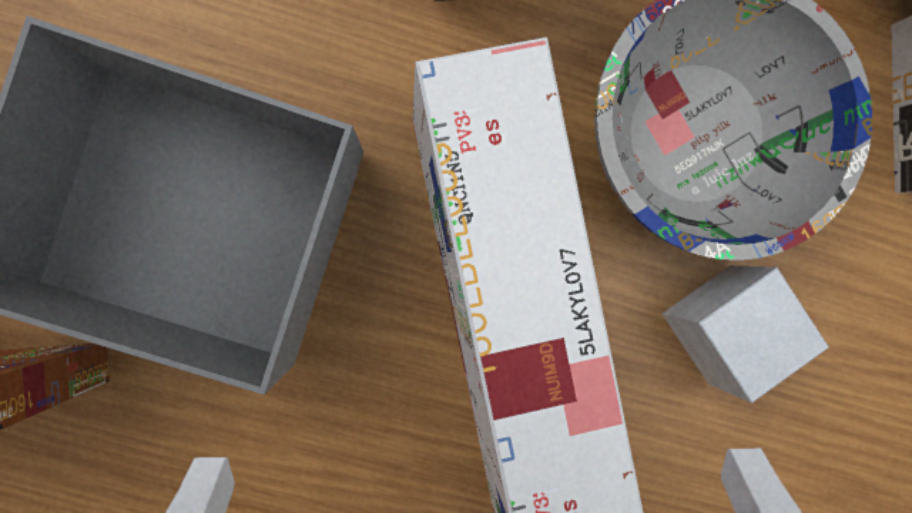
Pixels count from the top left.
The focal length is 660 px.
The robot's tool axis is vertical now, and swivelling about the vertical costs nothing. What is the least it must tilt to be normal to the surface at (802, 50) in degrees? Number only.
67
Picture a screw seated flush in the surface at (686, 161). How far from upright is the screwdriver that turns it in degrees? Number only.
0
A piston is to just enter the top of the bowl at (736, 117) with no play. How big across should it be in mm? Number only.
74
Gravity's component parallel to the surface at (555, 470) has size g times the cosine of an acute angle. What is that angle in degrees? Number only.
90
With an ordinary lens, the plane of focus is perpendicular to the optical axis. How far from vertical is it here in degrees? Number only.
86
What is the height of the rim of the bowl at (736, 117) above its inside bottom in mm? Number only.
26
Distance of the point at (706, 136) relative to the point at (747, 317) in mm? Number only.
62
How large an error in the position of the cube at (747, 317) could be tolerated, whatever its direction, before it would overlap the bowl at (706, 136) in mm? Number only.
5
